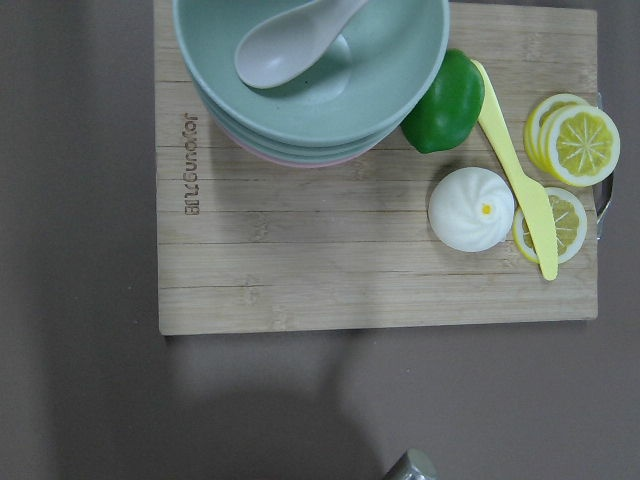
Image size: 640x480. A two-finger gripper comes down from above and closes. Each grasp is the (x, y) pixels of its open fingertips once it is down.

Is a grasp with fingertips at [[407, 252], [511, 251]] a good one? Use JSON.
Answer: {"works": false, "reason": "slips"}

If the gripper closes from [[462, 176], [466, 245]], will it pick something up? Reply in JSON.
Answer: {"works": false, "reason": "too_narrow"}

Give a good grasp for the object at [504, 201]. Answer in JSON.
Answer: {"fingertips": [[460, 155], [468, 266]]}

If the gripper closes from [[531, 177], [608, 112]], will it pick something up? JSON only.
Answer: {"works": true}

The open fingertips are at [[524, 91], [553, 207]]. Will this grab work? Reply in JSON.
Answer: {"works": false, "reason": "slips"}

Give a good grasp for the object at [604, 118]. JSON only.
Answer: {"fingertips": [[552, 83], [582, 198]]}

